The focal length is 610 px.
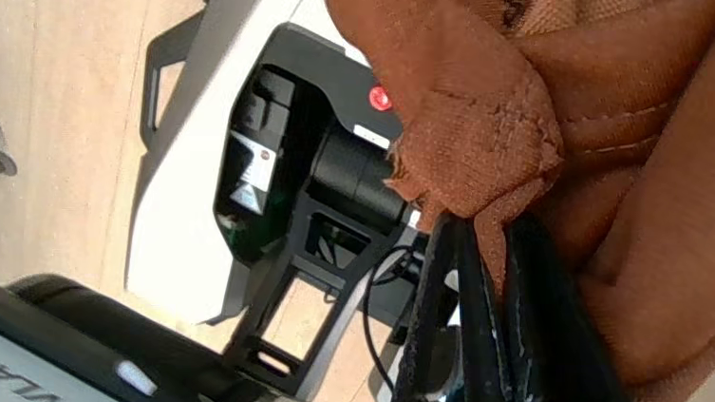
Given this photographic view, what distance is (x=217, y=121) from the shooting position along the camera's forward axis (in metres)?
0.673

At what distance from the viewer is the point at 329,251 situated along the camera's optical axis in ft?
2.351

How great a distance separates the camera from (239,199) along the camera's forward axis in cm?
76.7

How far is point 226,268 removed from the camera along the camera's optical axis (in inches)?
31.41

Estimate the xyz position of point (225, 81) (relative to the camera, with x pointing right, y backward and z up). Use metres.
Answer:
(-0.131, -0.643, 0.120)

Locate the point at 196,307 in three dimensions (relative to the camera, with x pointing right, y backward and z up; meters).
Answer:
(-0.215, -0.856, -0.145)

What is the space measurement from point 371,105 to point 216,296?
37.5 centimetres

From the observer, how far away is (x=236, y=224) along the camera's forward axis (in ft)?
2.569

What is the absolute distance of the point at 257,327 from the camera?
722 mm

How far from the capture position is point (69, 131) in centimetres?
119.3

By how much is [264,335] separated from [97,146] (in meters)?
0.597

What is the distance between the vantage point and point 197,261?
0.809m
